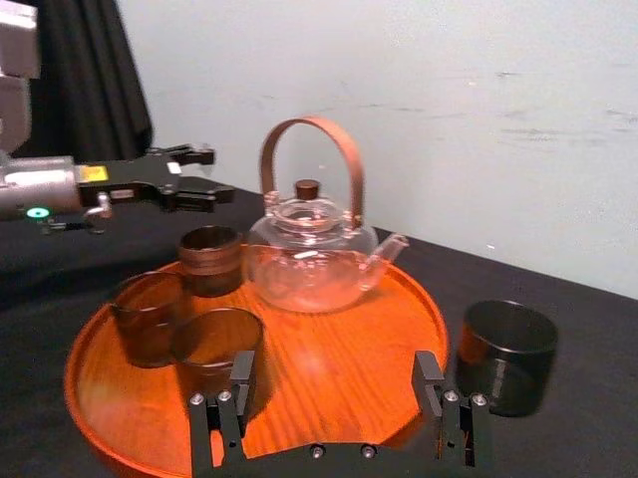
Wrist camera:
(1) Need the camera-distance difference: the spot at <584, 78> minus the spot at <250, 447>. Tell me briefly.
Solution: By about 5.1 inches.
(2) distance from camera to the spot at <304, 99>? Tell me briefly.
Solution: 25.9 inches or so.
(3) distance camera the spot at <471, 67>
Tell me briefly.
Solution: 18.2 inches or so.
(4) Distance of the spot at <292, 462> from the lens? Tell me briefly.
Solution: It's about 4.7 inches away.
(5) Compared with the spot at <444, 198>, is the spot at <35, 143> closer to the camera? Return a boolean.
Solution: False
